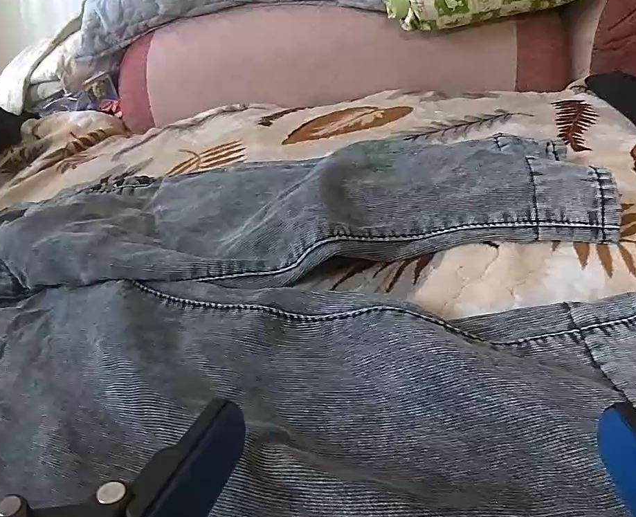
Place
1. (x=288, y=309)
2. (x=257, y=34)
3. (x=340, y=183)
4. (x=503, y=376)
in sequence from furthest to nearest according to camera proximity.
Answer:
1. (x=257, y=34)
2. (x=340, y=183)
3. (x=288, y=309)
4. (x=503, y=376)

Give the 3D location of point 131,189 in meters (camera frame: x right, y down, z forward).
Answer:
(-0.191, -0.068, 0.396)

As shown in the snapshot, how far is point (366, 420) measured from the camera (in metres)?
0.161

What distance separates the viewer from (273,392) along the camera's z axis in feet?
0.596

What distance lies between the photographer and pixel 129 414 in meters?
0.180

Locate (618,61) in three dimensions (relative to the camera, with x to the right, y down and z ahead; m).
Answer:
(0.470, -0.342, 0.516)

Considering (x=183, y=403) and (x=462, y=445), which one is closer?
(x=462, y=445)

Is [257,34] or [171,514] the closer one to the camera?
[171,514]

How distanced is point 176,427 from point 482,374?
0.134 m

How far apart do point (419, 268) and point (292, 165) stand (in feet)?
0.560

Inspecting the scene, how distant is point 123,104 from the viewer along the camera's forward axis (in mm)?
688

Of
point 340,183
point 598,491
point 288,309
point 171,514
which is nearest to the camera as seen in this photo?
point 171,514

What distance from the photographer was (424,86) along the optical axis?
1.927 feet

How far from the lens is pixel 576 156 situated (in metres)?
0.335

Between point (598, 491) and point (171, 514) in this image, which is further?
point (598, 491)

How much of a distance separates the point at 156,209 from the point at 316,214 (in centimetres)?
18.0

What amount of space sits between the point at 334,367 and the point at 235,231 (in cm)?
15.3

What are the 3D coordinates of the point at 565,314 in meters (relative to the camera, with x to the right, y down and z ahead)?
(0.117, 0.027, 0.176)

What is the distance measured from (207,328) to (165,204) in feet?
0.594

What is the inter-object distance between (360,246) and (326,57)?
45.4 centimetres

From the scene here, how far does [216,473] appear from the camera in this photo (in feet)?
0.306

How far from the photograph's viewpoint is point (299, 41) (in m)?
0.590

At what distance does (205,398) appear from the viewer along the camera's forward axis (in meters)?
0.182
